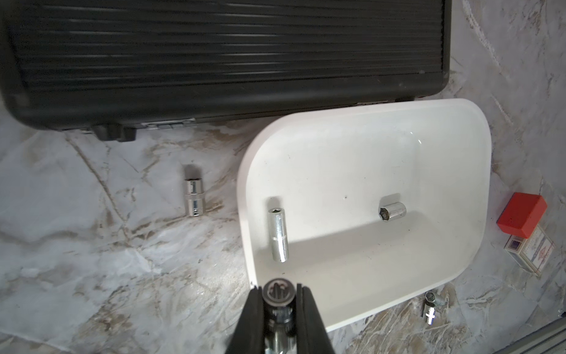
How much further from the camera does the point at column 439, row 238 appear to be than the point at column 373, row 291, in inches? 1.8
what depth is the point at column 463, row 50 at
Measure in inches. 10.3
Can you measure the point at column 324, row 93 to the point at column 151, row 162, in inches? 5.9
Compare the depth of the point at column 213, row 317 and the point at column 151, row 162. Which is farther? point at column 213, row 317
